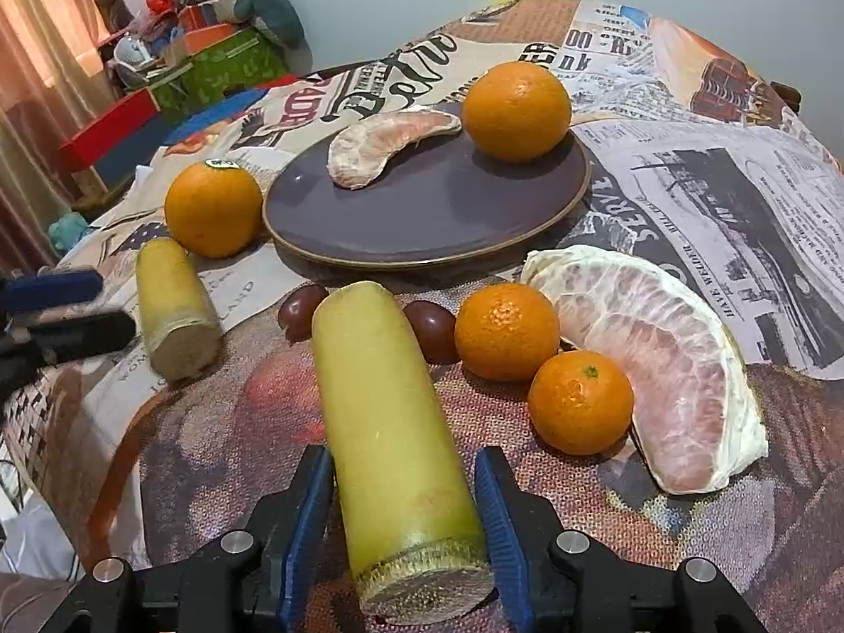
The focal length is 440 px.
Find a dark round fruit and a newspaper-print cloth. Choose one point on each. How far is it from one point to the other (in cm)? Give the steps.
Dark round fruit: pixel (434, 326), depth: about 16.2 cm
Newspaper-print cloth: pixel (710, 182), depth: about 20.6 cm
Offset across the image: about 20.2 cm
Depth offset = 20.6 - 16.2 = 4.4 cm
Straight-line distance = sqrt(offset across the image^2 + depth offset^2) = sqrt(20.2^2 + 4.4^2) = 20.7 cm
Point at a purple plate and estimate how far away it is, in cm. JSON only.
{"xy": [441, 204], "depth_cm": 23.4}
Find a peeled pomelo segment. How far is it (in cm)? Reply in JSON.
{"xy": [698, 422], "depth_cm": 11.3}
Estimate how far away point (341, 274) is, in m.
0.212
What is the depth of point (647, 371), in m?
0.128
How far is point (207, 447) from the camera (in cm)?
15.5
